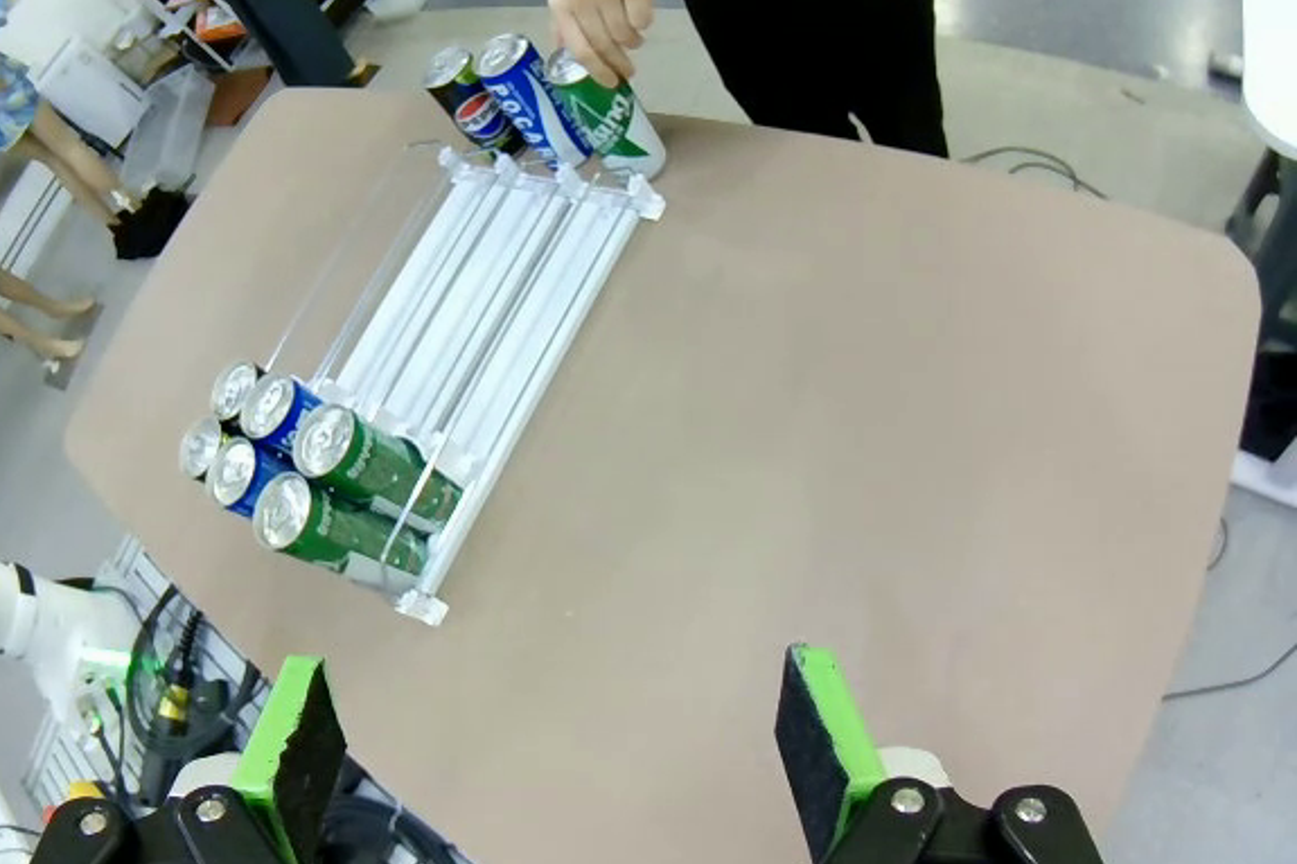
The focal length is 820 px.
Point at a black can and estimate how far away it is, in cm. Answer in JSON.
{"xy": [452, 80], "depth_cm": 67.2}
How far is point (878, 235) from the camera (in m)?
0.555
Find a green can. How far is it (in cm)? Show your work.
Pixel: (346, 456)
Edges: (359, 502), (392, 436)
Span in pixels = √((392 − 359)² + (502 − 436)²) = 74 px
Physical span ≈ 5.0 cm
Distance from the camera = focal length × physical span ÷ span in pixels = 820 × 5.0 ÷ 74 = 55.4 cm
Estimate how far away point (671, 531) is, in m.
0.540
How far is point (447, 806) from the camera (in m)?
0.526
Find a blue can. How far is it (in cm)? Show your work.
Pixel: (271, 413)
Edges: (257, 443), (296, 380)
Span in pixels = √((296 − 257)² + (443 − 380)²) = 74 px
Physical span ≈ 5.2 cm
Distance from the camera = focal length × physical span ÷ span in pixels = 820 × 5.2 ÷ 74 = 57.6 cm
